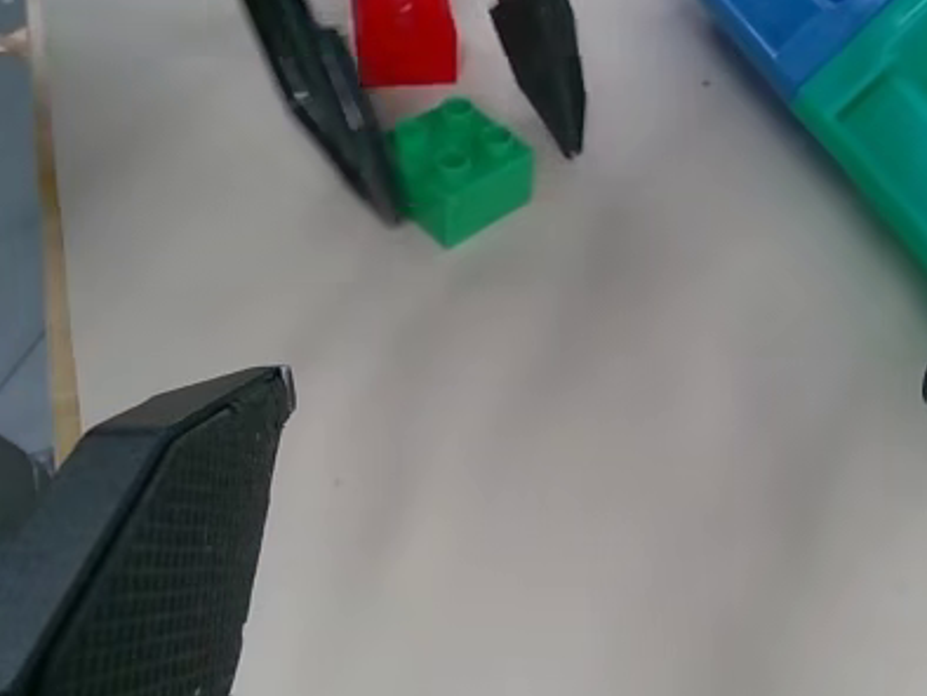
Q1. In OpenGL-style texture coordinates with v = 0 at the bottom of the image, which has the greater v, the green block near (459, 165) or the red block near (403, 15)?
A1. the red block

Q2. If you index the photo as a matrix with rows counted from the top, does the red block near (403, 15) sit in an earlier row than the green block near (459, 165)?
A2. yes

